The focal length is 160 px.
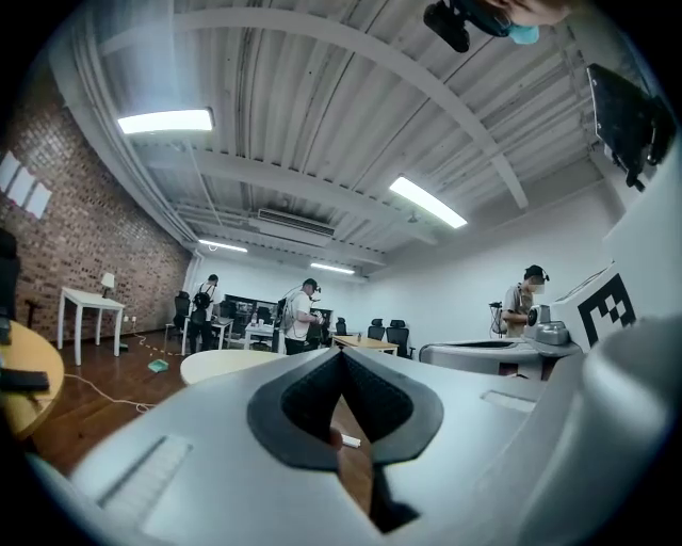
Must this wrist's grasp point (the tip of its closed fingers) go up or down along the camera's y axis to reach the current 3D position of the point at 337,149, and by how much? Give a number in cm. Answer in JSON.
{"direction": "up", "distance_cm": 146.9}

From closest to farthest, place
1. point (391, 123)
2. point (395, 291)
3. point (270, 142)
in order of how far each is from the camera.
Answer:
point (391, 123) < point (270, 142) < point (395, 291)

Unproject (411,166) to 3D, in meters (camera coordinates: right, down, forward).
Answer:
(0.883, -1.288, 1.713)

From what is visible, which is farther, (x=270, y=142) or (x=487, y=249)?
(x=487, y=249)

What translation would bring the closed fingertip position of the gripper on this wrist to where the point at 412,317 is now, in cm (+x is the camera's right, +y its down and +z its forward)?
(160.6, 102.4, 325.1)

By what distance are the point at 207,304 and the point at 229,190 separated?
2.01 meters

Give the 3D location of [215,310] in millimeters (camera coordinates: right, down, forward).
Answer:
(-2389, 788, 2550)

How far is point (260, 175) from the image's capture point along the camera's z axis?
5.828ft

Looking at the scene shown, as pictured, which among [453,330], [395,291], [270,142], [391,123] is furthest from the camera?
[395,291]

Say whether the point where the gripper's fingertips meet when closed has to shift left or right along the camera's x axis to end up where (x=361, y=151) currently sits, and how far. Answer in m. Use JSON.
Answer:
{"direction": "right", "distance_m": 0.233}

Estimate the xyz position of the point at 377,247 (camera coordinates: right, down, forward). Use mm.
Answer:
(972, -579, 4193)

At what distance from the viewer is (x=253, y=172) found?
68.47 inches

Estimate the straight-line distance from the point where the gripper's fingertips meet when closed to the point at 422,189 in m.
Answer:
1.68

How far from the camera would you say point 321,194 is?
2.08m

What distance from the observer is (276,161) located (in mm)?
1822

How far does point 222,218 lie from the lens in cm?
261.5

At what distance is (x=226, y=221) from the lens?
2.66 meters

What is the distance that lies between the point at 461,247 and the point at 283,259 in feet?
14.92

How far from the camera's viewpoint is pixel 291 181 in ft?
6.34

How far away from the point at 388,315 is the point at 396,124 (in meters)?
3.98

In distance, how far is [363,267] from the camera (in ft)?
17.82

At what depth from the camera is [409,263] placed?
144.85 inches

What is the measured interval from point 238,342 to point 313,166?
4.76 metres

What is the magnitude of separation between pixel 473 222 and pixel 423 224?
91.3 centimetres

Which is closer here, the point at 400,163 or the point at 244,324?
the point at 400,163

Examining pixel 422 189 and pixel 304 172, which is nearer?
pixel 422 189

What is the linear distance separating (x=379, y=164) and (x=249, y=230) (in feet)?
9.26
